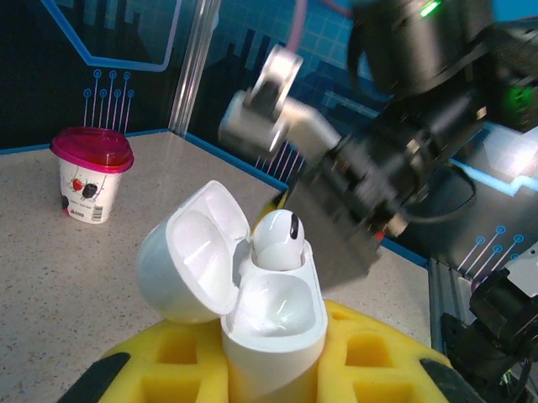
Input: State whether the white earbud at 279,234 lies to the right or left of the pink-lidded cup at 94,155 as seen in the image. Return JSON.
Output: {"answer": "right"}
Input: When the white earbud at 279,234 is moved over to the pink-lidded cup at 94,155, does it end up farther from the camera or closer to it? Return JSON.
Output: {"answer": "farther"}
Input: If the fingers spread to 3.9 centimeters, is the pink-lidded cup at 94,155 too wide for them? Return JSON.
Output: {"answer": true}
Input: On screen, must the pink-lidded cup at 94,155 move down or up to reach the white earbud at 279,234? Return JSON.
Output: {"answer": "down"}
